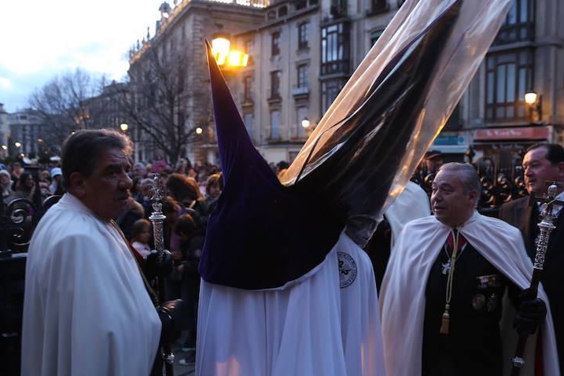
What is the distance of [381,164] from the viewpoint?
6.83ft

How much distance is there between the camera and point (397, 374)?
2.99m

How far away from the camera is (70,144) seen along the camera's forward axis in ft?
6.48

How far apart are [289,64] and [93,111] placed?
47.8 ft

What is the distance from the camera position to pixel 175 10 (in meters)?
43.3

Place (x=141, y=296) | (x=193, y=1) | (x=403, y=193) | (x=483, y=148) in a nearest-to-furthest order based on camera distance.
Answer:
(x=141, y=296) < (x=403, y=193) < (x=483, y=148) < (x=193, y=1)

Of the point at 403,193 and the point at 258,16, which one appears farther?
the point at 258,16

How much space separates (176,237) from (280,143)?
29.1 metres

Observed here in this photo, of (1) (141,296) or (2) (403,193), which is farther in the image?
(2) (403,193)

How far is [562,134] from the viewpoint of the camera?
73.5 ft

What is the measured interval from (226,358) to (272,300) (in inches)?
13.4

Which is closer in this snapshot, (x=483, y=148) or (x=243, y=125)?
(x=243, y=125)

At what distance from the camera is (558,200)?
2533 mm

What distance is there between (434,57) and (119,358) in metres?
1.70

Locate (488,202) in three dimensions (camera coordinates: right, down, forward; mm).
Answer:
(2620, 185, 6027)

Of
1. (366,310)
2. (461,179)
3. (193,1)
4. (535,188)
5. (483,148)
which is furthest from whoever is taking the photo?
(193,1)

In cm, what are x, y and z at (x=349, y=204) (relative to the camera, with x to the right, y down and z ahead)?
(31, 8, 218)

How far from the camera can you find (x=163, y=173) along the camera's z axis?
35.6 feet

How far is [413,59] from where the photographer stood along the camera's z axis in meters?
1.92

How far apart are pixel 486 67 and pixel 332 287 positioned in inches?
960

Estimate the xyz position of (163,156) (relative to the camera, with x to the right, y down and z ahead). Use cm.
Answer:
(-953, -249, 3734)

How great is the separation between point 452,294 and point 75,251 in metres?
2.23

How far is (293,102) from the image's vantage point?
33.5 m
